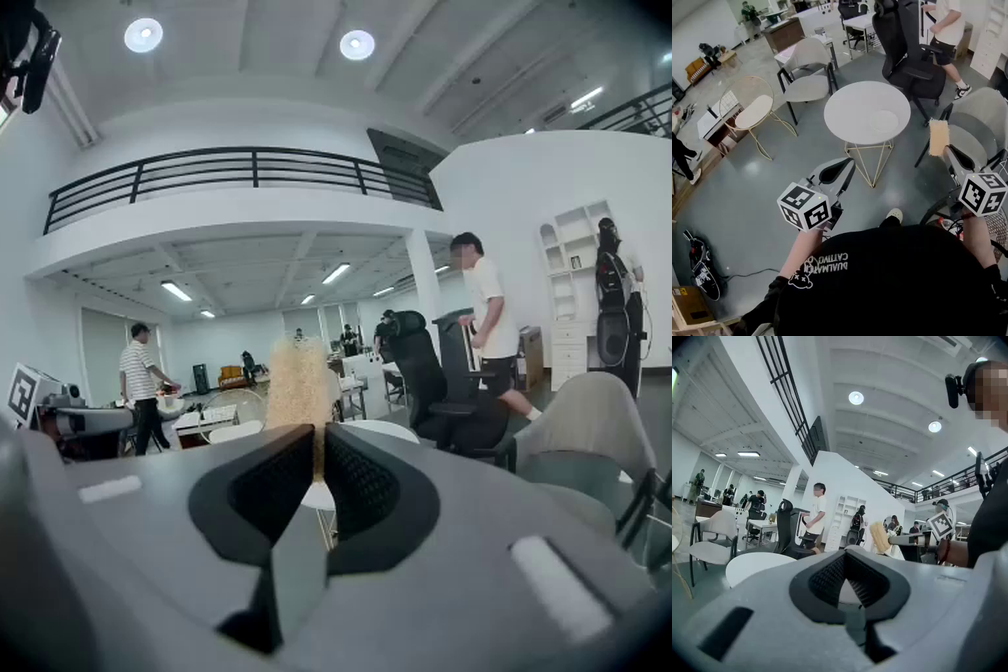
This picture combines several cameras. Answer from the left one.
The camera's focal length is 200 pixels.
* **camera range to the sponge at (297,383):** 13.5 centimeters
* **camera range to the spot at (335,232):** 283.9 centimeters
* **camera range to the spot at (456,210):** 270.7 centimeters
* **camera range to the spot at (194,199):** 144.8 centimeters
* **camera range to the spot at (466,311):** 186.6 centimeters
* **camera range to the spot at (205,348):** 506.0 centimeters
